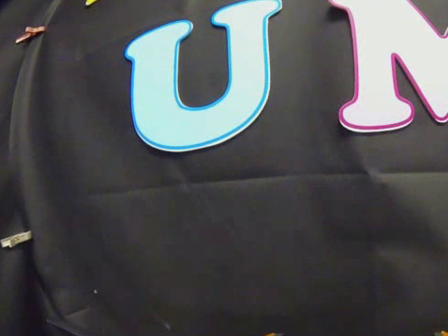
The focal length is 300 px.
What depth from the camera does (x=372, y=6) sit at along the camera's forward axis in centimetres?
41.6

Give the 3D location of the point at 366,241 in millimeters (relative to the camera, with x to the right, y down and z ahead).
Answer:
(226, 134, 428)

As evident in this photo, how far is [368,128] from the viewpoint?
0.42 metres

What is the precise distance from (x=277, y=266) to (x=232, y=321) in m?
0.18

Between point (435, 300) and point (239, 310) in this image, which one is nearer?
point (435, 300)

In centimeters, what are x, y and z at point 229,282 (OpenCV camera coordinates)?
(-0.1, 23.9, 53.2)

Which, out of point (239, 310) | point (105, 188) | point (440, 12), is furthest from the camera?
point (105, 188)

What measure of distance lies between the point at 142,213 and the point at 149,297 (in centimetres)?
22.0

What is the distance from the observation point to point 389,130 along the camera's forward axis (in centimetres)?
41.1

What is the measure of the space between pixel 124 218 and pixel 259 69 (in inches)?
16.72

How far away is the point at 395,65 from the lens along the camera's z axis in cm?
40.4

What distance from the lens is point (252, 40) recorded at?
50.2cm

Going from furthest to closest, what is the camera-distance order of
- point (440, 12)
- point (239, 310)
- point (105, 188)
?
point (105, 188) > point (239, 310) > point (440, 12)

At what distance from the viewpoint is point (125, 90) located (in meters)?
0.62

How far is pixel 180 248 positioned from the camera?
1.870 feet

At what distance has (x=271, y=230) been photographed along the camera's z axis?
1.619 ft

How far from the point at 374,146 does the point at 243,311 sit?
425 millimetres

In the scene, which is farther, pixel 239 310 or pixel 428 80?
pixel 239 310

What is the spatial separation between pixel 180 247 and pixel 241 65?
391 mm

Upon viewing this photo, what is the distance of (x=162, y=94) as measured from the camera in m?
0.57

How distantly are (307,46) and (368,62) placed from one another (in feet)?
0.35

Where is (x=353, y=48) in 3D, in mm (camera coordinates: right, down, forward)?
(184, -235, 432)
